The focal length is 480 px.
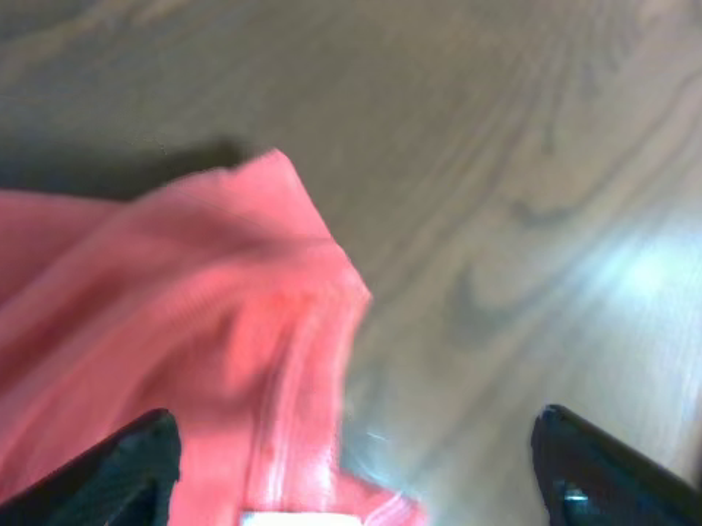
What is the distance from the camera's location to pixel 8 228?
16.2 centimetres

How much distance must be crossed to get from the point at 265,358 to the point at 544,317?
0.157 metres

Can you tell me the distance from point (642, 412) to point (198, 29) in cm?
31.4

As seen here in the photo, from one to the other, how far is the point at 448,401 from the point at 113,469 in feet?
0.579

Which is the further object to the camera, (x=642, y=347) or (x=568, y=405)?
(x=642, y=347)

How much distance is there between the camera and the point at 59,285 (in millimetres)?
163

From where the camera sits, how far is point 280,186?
0.675 feet

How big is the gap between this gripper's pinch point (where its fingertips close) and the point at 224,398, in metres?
0.100

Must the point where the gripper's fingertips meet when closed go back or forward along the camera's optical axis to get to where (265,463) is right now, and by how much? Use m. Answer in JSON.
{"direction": "forward", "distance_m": 0.087}

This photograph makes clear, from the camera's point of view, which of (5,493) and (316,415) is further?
(316,415)

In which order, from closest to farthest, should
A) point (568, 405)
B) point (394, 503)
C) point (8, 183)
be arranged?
point (8, 183) < point (394, 503) < point (568, 405)

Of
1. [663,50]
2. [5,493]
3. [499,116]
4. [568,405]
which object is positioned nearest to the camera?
[5,493]

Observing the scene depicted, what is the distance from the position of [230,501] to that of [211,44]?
0.624 feet

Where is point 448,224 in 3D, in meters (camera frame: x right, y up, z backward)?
(0.050, 0.020, -0.245)

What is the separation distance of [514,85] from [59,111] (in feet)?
0.796

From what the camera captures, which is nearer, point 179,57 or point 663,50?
point 179,57

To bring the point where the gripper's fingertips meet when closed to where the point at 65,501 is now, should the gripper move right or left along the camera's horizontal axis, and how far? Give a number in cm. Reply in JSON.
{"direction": "left", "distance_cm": 3.7}

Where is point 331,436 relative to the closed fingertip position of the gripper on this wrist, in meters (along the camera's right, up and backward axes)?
(-0.008, -0.038, -0.101)

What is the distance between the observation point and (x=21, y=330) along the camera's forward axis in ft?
0.511

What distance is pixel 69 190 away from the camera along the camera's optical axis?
17.6cm

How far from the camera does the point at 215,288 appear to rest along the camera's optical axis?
18.2 cm

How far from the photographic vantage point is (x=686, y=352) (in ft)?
0.997

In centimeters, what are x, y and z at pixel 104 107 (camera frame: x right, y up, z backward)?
(-9.7, 6.1, -18.7)

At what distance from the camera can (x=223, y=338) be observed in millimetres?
184

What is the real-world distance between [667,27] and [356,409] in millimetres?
407

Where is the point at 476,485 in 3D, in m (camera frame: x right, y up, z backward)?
(0.058, -0.104, -0.220)

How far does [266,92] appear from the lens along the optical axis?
218 mm
